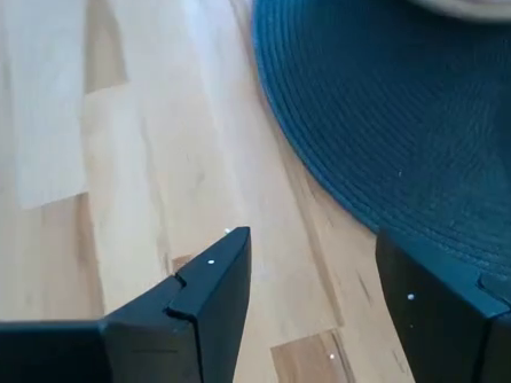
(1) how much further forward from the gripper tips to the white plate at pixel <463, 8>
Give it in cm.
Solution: 16.1 cm
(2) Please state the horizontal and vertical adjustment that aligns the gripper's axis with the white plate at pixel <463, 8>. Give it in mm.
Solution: Right by 102 mm, up by 74 mm
